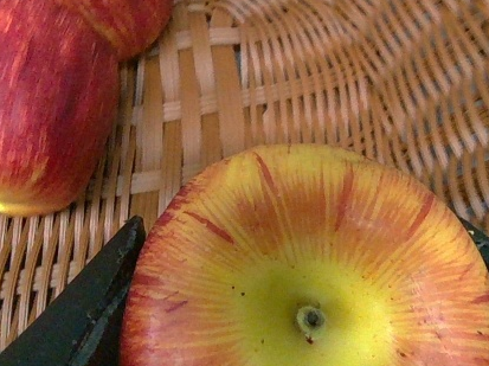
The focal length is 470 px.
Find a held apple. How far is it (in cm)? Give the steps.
Pixel: (311, 290)
Endpoints: (135, 273), (488, 273)
Span in the image = 488 - 135 = 353 px
Physical span ~ 5.5 cm
Depth = focal length * physical span / span in the image = 470 * 5.5 / 353 = 7.3 cm
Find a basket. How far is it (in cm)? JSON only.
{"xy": [364, 36], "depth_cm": 20.7}
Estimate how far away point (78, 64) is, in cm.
13.8
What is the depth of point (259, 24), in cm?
21.3
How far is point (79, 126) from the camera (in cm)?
13.9
